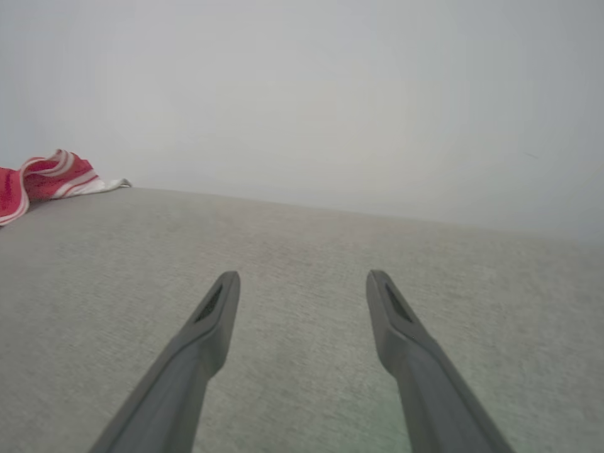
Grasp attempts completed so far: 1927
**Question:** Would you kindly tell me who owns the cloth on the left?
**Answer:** I'm afraid I can't tell who owns the cloth from this photo.

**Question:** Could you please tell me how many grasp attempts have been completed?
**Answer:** 1927 grasp attempts

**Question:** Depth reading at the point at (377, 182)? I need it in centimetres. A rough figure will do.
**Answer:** 45 cm

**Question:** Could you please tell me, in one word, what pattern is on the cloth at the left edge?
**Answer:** Striped

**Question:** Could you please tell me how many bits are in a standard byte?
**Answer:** Eight bits

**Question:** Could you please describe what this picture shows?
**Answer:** Two dark gripper fingers reach over a mostly empty greyish surface, with a red and white cloth at the far left and a plain pale wall behind.

